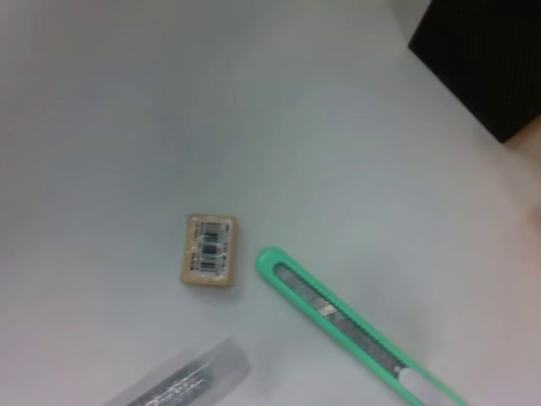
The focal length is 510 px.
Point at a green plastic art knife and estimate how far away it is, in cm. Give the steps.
Pixel: (307, 293)
Edge pixels: (347, 348), (368, 323)
Span in pixels = √((368 − 347)² + (348 − 323)²) = 33 px
True span ≈ 1.5 cm
Depth = focal length × true span / span in pixels = 510 × 1.5 / 33 = 23.2 cm
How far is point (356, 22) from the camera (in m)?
0.271
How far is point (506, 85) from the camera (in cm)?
22.7
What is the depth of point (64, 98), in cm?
25.6
